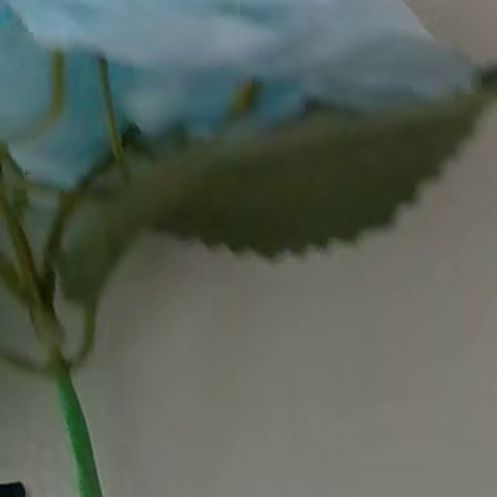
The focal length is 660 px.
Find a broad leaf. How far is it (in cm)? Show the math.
Position in the image: (363, 168)
Endpoints: (77, 238), (457, 147)
Size in the image = √((457 − 77)² + (238 − 147)²) = 391 px
Physical size ≈ 8.5 cm
Distance = focal length × physical size / size in the image = 660 × 8.5 / 391 = 14.3 cm
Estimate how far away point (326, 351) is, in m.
0.141
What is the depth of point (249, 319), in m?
0.142
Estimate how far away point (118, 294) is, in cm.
14.5
